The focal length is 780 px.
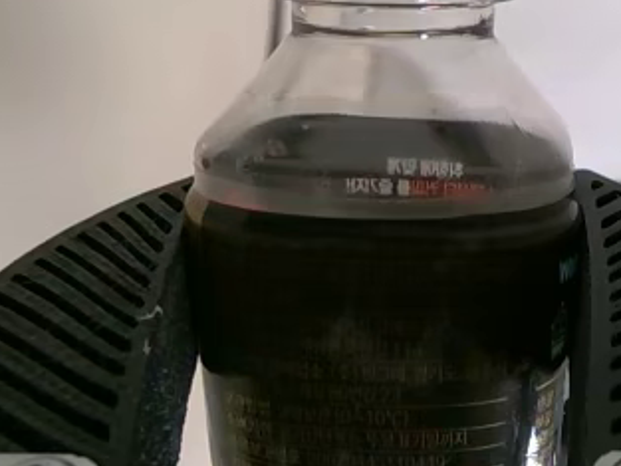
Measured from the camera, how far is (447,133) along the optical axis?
101 mm

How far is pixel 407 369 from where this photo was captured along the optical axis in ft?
0.340

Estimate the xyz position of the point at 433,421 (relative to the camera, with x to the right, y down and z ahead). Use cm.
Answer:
(1.7, 2.6, 10.6)

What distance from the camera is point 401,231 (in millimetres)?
98

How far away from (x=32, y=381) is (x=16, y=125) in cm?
31.1

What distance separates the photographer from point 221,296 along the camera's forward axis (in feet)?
0.361

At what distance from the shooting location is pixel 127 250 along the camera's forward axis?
11.3 cm

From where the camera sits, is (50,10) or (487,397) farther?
(50,10)

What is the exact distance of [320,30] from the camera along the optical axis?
0.362 ft

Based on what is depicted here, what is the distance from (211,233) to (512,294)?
42 mm

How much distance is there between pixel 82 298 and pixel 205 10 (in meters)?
0.446

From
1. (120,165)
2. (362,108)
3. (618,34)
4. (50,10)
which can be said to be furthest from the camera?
(618,34)

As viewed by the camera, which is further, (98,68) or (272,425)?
(98,68)

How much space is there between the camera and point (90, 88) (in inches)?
16.60

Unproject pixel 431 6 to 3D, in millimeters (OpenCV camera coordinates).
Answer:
(17, -32, 105)

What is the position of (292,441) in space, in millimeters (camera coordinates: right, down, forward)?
(-2, 29, 111)

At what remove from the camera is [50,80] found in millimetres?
393

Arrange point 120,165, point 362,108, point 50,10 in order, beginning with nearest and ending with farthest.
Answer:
point 362,108 → point 50,10 → point 120,165

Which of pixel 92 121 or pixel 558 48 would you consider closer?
pixel 92 121

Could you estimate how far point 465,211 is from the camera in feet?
0.324

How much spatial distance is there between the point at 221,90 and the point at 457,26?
1.499 ft

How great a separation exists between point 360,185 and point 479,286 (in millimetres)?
20
